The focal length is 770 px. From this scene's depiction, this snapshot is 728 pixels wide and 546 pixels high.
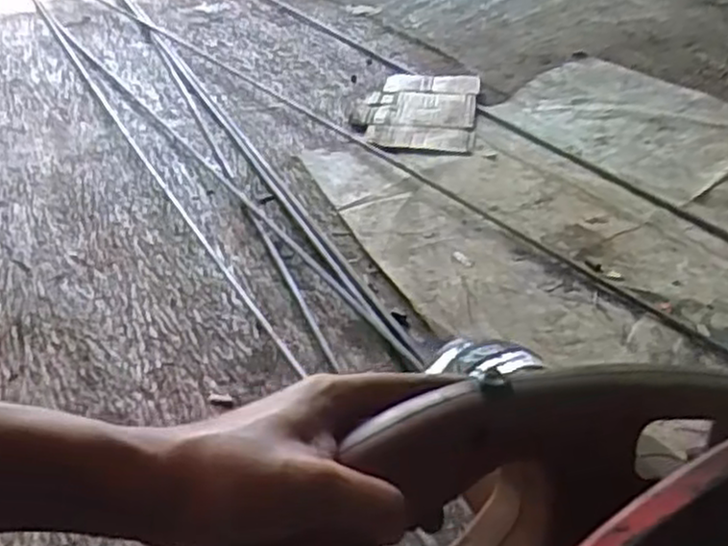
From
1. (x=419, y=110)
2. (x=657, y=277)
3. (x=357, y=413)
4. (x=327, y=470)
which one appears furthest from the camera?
(x=419, y=110)

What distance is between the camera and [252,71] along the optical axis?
203.0cm

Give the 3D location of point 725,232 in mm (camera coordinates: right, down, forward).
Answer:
(613, -69, 1299)

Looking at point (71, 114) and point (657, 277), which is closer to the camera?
point (657, 277)

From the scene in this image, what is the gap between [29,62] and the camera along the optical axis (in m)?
2.036

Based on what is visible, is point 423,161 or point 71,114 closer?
point 423,161

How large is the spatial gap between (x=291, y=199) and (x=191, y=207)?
7.19 inches

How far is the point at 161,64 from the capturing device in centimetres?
203.0

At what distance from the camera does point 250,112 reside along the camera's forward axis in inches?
69.43

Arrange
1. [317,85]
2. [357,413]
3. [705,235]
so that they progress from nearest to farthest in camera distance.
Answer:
[357,413] → [705,235] → [317,85]

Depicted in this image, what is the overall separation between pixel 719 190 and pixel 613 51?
63.0 centimetres

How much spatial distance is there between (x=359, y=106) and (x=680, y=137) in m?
0.694

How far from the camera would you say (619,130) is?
1603 millimetres

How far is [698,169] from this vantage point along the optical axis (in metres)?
1.446

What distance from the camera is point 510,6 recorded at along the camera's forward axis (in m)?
2.181

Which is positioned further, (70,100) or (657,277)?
(70,100)

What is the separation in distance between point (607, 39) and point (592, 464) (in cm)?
176.5

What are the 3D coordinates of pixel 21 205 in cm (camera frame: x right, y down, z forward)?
(-61.6, -12.2, 137.8)

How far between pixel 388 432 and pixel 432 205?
3.544ft

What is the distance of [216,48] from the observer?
2.108m

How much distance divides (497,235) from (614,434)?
0.956 metres

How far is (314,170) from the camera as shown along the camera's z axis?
151.2cm

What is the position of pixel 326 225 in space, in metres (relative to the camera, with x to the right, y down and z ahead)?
(-0.066, -0.083, 1.338)
